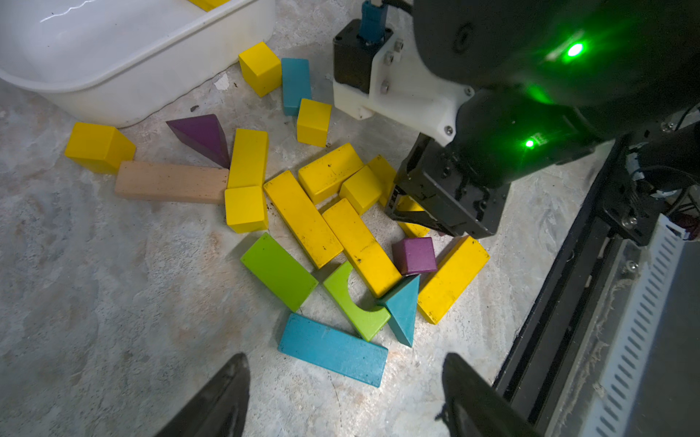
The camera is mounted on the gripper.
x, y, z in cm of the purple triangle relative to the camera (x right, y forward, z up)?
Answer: (-13.0, 21.7, 7.6)
